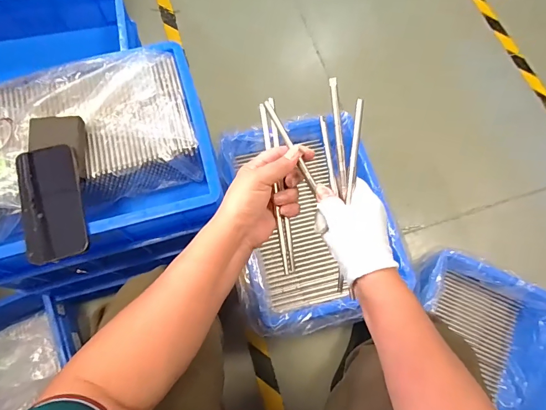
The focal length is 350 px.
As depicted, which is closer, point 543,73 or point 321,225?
point 321,225

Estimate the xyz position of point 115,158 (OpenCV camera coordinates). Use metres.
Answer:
(-0.243, -0.072, 0.545)

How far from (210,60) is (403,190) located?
0.728m

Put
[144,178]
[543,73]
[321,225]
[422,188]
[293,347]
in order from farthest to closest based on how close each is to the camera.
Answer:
[543,73], [422,188], [293,347], [144,178], [321,225]

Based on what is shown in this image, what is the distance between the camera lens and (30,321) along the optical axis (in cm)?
71.9

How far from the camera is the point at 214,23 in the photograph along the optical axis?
1.140 meters

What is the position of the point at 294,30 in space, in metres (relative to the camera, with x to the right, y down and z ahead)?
(0.067, -0.549, 1.115)

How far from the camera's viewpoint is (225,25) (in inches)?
44.71

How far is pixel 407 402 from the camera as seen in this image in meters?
0.332

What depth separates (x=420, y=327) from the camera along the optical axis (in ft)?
1.086

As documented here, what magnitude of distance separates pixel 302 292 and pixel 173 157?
0.356m

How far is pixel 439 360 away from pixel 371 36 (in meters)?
1.279

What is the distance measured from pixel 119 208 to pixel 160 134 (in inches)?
5.86

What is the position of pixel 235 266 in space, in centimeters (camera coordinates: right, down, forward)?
(-4.0, 6.6, 37.6)

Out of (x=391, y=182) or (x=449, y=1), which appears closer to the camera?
(x=391, y=182)

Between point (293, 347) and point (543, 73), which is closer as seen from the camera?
point (293, 347)

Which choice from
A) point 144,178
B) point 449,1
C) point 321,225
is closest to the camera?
point 321,225

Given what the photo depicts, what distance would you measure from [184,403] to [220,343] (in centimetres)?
9.8

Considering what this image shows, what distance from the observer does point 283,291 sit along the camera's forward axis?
2.269 feet

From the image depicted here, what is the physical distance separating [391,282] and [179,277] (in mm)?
211

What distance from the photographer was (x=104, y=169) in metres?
0.540

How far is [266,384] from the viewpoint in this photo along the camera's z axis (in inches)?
31.11

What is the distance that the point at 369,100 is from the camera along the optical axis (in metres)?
1.066
